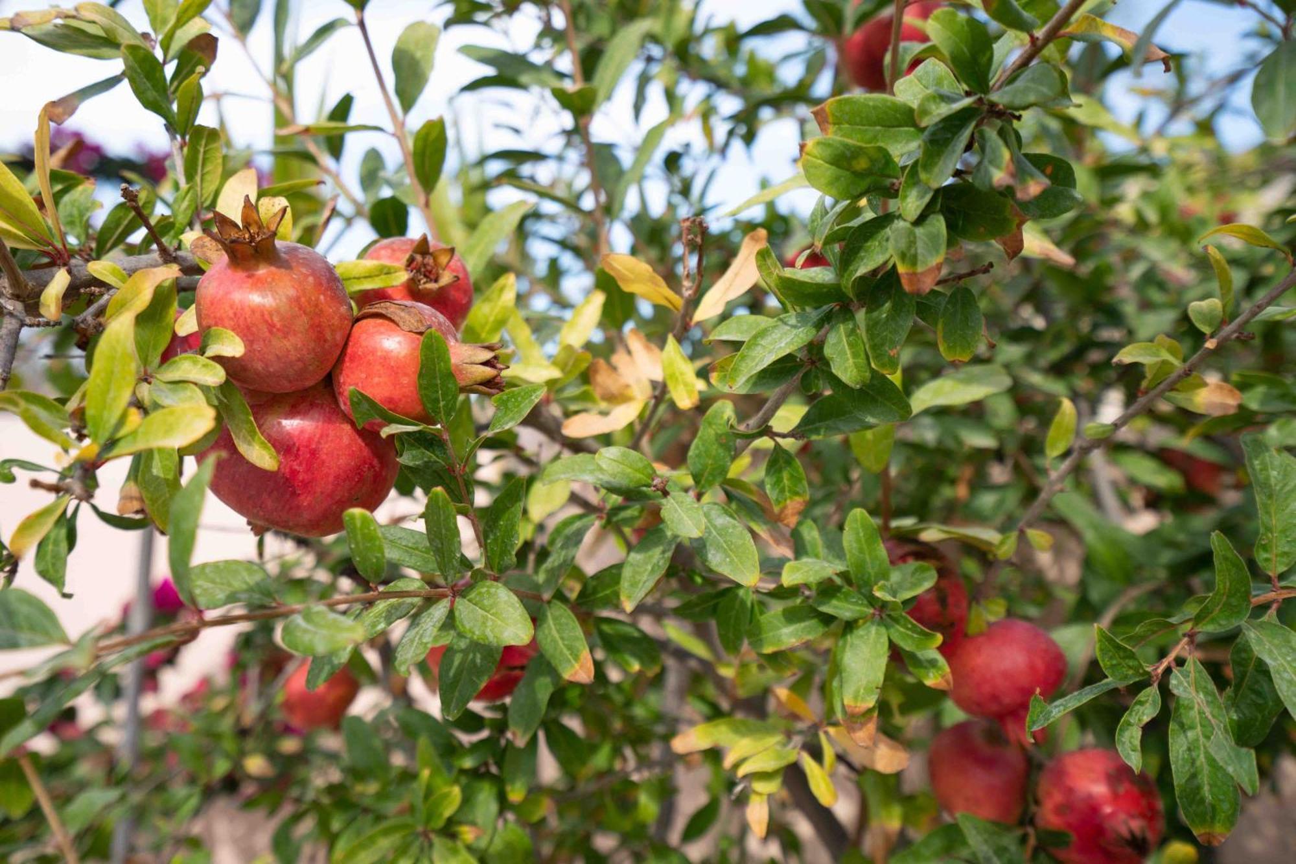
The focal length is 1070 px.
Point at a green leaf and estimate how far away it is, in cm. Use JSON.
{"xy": [1199, 759], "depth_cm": 44.6}
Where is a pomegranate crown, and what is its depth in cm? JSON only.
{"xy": [246, 234], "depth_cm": 43.0}
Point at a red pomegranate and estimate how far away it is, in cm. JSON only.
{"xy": [272, 306], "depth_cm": 42.8}
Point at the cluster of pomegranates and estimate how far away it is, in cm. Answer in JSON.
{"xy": [317, 349], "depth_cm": 44.6}
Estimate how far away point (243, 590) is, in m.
0.45
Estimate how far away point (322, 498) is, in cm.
46.2
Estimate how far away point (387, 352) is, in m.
0.46
